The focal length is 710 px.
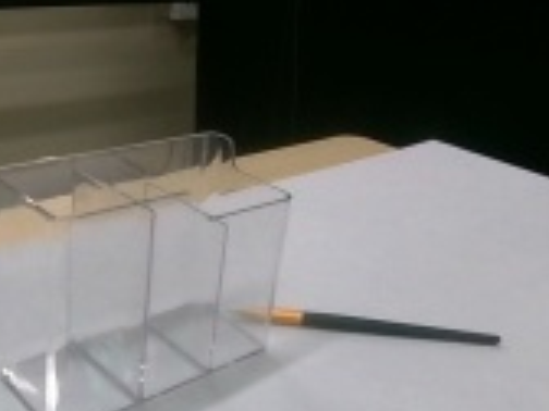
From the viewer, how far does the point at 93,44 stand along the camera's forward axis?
1762mm

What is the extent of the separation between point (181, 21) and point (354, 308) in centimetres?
166.0

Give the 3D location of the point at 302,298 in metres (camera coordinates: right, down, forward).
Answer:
(0.015, 0.056, 0.426)

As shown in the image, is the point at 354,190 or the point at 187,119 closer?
the point at 354,190

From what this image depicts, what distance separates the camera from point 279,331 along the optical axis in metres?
0.389

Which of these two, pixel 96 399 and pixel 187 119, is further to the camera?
pixel 187 119

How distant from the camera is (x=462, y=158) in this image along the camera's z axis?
0.715 m

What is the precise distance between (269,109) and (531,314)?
4.215 ft

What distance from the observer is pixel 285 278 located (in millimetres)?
446

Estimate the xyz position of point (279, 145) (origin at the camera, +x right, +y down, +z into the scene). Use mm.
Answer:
(6, -144, 1739)

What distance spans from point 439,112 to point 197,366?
132.5cm

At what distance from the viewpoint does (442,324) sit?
0.419 m

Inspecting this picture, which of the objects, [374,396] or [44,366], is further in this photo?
[374,396]

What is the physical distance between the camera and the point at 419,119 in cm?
160.4

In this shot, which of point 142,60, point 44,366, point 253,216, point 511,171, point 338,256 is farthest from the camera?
point 142,60

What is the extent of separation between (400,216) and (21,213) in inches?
14.12

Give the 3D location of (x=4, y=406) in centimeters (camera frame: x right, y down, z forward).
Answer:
(-11.9, 8.9, 29.5)

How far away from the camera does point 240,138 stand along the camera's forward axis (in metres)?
1.670

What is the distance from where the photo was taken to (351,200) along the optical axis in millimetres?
583

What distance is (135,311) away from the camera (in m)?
0.287

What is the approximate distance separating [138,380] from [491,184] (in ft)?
1.448

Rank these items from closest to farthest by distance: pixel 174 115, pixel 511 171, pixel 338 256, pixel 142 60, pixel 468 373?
pixel 468 373 < pixel 338 256 < pixel 511 171 < pixel 142 60 < pixel 174 115

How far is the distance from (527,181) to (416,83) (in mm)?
957
